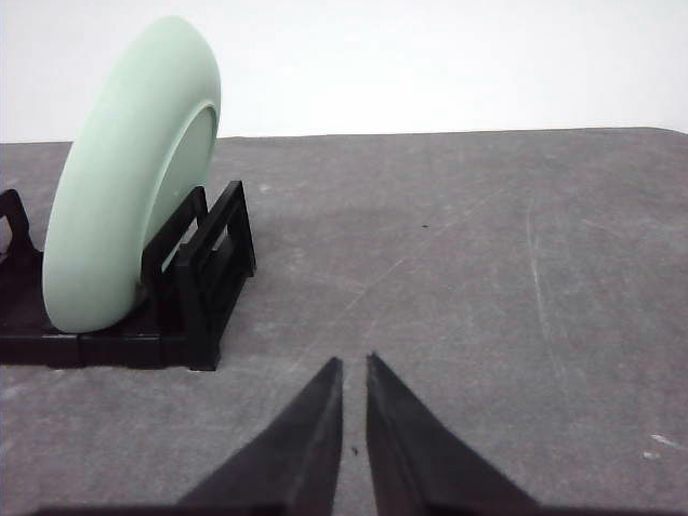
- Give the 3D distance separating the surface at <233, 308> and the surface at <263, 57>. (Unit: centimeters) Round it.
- 43 cm
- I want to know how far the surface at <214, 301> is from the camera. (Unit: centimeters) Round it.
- 32 cm
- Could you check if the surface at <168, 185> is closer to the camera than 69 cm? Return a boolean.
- True
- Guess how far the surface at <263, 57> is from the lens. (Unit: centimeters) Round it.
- 66 cm
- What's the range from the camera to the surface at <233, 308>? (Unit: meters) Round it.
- 0.36 m
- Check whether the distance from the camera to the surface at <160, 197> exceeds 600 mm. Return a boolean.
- False
